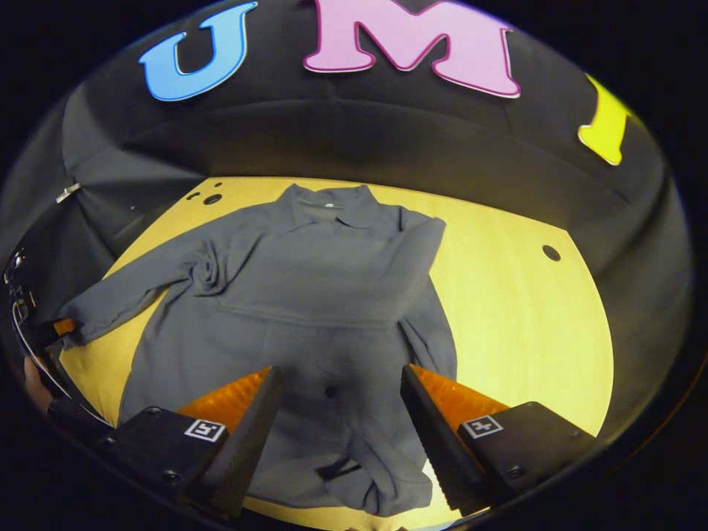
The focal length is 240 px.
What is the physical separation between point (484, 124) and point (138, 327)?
0.709 meters

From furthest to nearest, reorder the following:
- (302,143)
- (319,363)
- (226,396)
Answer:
(302,143), (319,363), (226,396)

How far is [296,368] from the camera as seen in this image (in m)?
0.227

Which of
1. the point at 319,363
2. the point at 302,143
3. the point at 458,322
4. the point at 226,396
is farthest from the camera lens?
the point at 302,143

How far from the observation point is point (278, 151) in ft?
1.581

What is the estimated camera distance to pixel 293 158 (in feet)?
1.639

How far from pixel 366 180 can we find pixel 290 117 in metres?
0.247

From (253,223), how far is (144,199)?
537 millimetres

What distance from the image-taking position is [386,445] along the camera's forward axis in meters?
0.161

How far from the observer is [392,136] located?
393 millimetres

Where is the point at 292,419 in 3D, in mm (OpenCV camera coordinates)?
(-57, 173, 182)

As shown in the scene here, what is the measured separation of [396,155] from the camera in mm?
442

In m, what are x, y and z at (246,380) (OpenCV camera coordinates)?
(-0.061, 0.076, 0.112)

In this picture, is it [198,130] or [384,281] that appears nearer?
[384,281]

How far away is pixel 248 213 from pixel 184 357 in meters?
0.340

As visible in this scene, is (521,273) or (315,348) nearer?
(315,348)

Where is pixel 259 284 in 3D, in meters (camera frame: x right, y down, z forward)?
(-0.136, 0.030, 0.320)

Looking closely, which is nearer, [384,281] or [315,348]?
[315,348]

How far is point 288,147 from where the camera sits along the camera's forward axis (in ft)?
1.524

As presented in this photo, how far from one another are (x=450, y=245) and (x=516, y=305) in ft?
0.560

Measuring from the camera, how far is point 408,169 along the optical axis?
475 mm

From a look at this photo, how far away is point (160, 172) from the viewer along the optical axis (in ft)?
1.664

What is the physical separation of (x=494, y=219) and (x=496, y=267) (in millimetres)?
186
